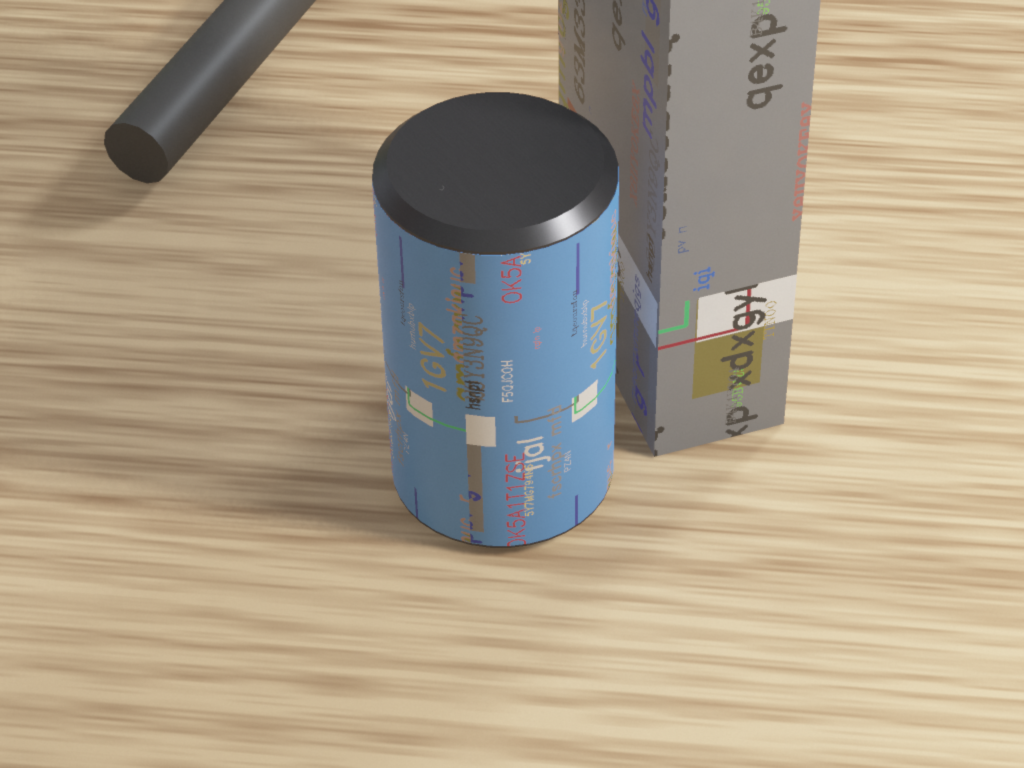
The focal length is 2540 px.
The can at <498, 315> — depth (mm)? Leave out the unit.

670

Pixel <346, 652> — depth (mm)? Leave out the unit.

712

Pixel <687, 346> — depth (mm)? Leave out the unit.

735

Pixel <544, 16> — depth (mm)? Leave out the unit.

924

Pixel <88, 534> — depth (mm)? Leave out the unit.

745

